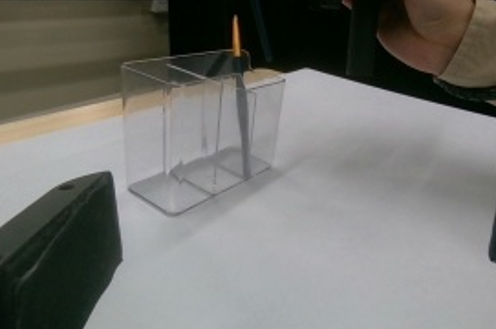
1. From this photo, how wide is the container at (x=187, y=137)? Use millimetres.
Approximately 129 mm.
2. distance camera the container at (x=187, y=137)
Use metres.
Around 0.271 m.
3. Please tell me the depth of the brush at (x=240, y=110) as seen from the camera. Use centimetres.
I'd estimate 30.5 cm.
